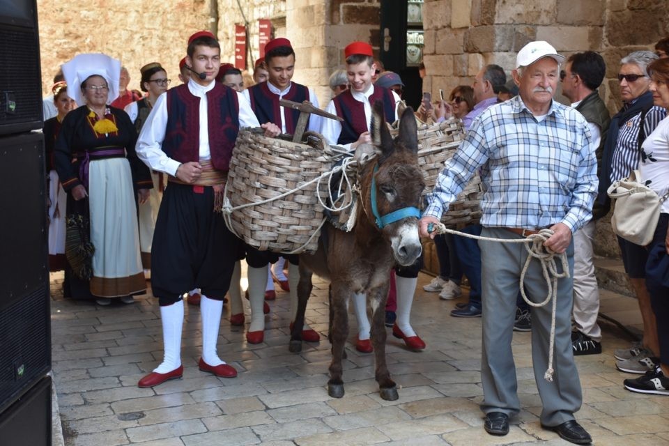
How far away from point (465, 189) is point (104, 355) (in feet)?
9.50

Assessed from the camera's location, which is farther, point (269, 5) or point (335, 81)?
point (269, 5)

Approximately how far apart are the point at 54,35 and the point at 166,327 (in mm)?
14786

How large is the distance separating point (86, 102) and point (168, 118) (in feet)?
7.63

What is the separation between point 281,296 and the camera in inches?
322

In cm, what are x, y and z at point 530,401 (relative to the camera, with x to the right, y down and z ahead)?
(121, 109, 538)

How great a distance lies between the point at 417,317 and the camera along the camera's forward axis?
292 inches

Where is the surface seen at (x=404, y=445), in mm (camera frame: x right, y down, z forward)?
(377, 1197, 4707)

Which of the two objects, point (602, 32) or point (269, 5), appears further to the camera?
point (269, 5)

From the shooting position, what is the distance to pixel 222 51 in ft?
61.0

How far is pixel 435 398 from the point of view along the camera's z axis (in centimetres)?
543

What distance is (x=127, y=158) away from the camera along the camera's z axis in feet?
26.0

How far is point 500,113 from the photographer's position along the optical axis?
4.75 meters

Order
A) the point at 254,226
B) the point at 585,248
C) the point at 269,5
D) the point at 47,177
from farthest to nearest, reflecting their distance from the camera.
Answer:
the point at 269,5
the point at 47,177
the point at 585,248
the point at 254,226

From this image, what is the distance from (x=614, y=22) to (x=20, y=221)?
681 cm

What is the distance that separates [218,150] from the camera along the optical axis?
569 cm

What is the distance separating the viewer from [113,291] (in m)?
7.82

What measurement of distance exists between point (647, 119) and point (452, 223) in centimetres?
156

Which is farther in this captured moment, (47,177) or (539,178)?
(47,177)

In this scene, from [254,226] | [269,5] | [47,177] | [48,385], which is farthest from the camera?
[269,5]

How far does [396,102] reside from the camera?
6.46 m

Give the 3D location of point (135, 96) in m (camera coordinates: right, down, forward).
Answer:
(-2.54, -1.61, 11.17)

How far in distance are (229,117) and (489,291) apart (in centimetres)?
210
